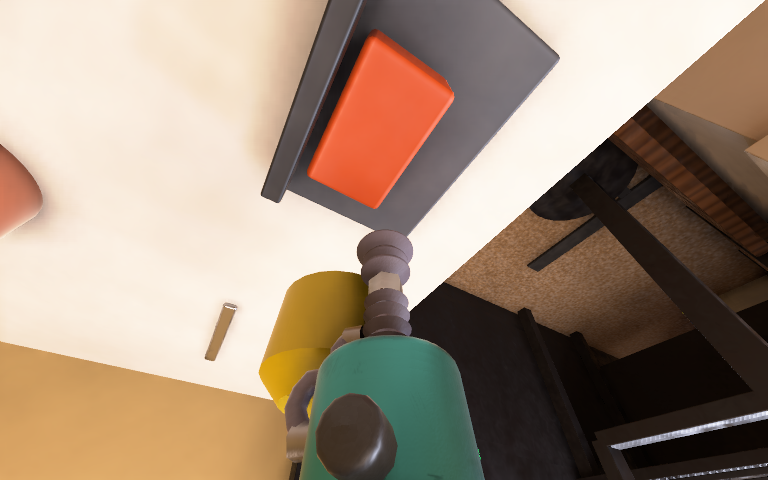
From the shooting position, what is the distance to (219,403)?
96.1cm

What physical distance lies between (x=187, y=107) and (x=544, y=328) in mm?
1869

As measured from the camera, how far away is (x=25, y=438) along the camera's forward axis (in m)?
0.715

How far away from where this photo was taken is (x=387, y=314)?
90mm

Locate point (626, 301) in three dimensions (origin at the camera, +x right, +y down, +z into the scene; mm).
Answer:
(1263, 320, 1476)

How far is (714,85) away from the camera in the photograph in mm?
478

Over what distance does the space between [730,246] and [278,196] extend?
1856 mm

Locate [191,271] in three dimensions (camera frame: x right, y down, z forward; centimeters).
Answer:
(-22.9, 3.7, 33.7)

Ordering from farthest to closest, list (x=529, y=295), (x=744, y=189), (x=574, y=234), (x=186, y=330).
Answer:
(x=529, y=295) > (x=574, y=234) > (x=744, y=189) > (x=186, y=330)

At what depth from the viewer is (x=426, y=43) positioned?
16.8 centimetres

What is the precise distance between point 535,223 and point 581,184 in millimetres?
241

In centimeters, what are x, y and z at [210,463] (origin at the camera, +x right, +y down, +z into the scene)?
(-52.5, 67.6, 85.7)

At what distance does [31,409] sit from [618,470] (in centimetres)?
143.0

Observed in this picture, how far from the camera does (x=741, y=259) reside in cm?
125.9

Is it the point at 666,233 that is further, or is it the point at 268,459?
the point at 666,233

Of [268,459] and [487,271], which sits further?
[487,271]

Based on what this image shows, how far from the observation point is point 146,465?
0.789m

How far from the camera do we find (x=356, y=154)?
0.576 feet

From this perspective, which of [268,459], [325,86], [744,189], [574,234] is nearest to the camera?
[325,86]

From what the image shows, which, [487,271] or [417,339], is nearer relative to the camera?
[417,339]

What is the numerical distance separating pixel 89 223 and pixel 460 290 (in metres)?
1.359

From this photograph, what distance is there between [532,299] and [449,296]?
0.486 metres

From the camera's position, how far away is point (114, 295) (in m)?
0.372
